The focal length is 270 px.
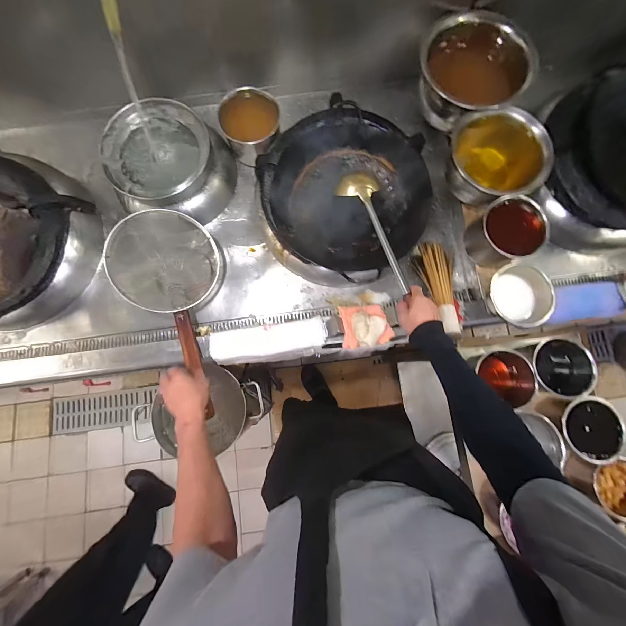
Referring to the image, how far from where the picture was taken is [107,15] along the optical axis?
0.493 meters

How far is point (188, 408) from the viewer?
1.783 ft

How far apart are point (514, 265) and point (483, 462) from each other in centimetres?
56.5

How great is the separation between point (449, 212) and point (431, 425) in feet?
2.895

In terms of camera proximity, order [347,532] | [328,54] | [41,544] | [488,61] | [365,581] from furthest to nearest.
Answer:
[41,544], [328,54], [488,61], [347,532], [365,581]

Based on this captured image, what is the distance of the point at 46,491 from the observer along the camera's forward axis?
4.622ft

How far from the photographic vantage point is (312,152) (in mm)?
788

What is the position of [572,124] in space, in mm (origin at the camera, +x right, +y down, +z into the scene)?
(756, -548, 782)

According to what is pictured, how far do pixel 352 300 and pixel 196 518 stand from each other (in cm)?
64.0

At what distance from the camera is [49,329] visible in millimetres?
862

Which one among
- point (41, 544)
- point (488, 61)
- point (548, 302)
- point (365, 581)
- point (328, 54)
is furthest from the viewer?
point (41, 544)

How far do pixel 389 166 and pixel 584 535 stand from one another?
2.768 feet

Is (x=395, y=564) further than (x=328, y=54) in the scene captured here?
No

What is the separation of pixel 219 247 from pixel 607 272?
4.198ft

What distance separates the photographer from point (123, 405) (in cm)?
150.9

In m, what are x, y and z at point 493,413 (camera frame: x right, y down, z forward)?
(0.304, 0.169, 0.453)

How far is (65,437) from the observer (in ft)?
4.828

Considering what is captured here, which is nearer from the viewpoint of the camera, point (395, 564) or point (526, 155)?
point (395, 564)

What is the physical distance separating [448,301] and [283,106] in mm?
829

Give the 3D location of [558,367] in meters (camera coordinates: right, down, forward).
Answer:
(0.700, 0.155, 0.766)

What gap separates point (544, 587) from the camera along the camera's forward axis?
0.741 feet

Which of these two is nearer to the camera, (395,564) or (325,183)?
(395,564)

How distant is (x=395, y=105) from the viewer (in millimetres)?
1020
